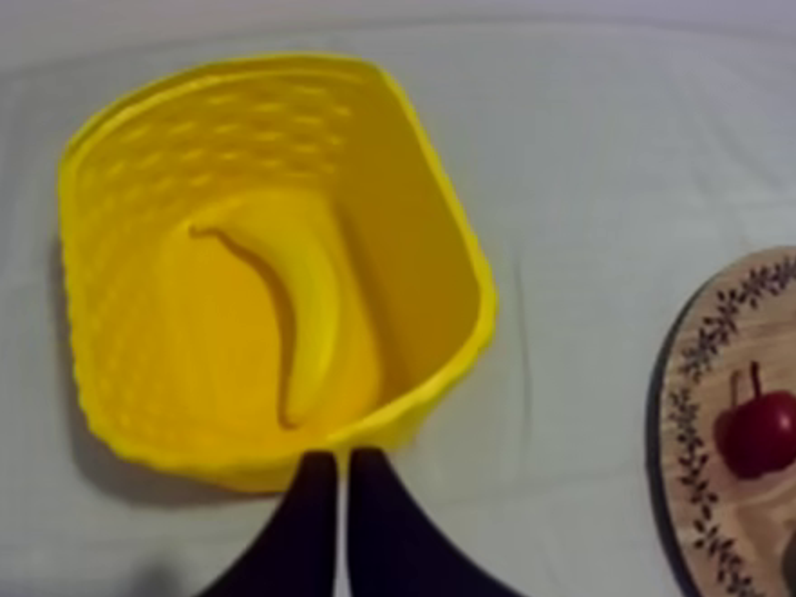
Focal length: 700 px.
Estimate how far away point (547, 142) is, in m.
0.49
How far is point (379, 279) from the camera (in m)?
0.42
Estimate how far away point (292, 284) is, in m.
0.43
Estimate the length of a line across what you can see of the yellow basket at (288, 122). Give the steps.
Actual span ≈ 19.4 cm
Edges: (70, 339), (454, 199)
Span in pixels = sqrt((454 - 70)^2 + (339 - 199)^2) = 409 px
